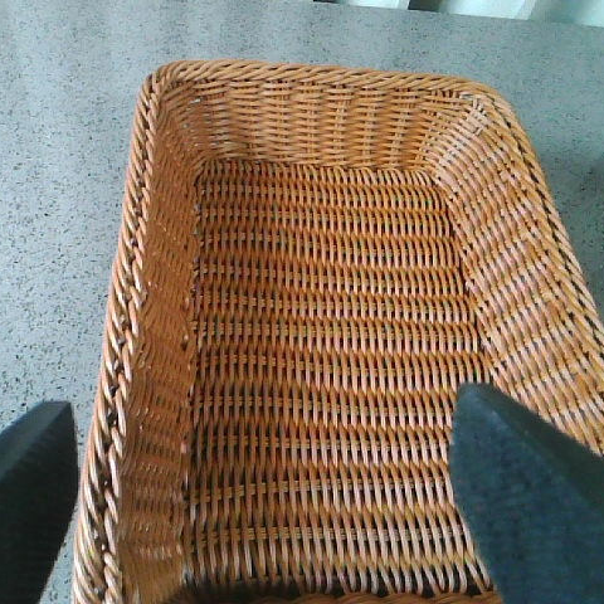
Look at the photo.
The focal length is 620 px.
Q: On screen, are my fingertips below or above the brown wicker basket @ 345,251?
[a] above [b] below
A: [b] below
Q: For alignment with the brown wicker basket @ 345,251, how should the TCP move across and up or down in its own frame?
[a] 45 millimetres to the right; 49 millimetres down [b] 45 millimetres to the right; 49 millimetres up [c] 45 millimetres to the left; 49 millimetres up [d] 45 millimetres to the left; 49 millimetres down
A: [a] 45 millimetres to the right; 49 millimetres down
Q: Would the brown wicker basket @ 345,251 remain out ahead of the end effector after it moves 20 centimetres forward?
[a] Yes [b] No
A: [a] Yes
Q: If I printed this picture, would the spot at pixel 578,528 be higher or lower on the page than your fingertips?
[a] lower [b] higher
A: [a] lower
